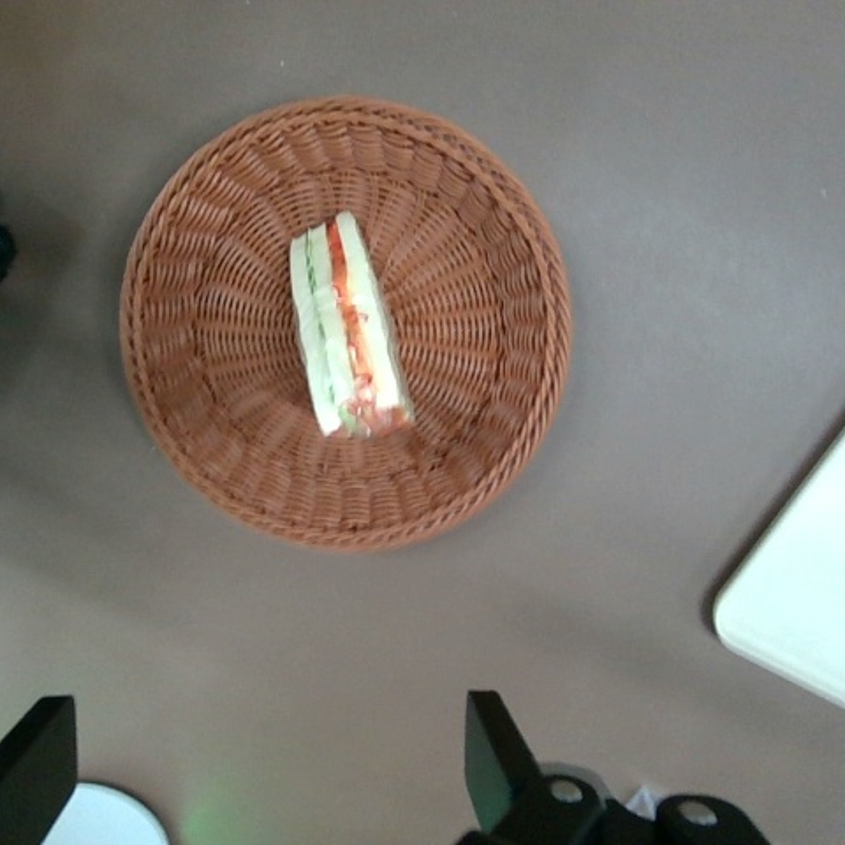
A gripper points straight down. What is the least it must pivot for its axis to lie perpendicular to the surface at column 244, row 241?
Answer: 1 degree.
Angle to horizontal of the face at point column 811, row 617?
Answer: 0 degrees.
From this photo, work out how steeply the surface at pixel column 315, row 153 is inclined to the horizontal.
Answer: 59 degrees.
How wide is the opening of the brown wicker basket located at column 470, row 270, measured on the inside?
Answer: 27.5cm.
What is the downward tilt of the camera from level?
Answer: 75 degrees.
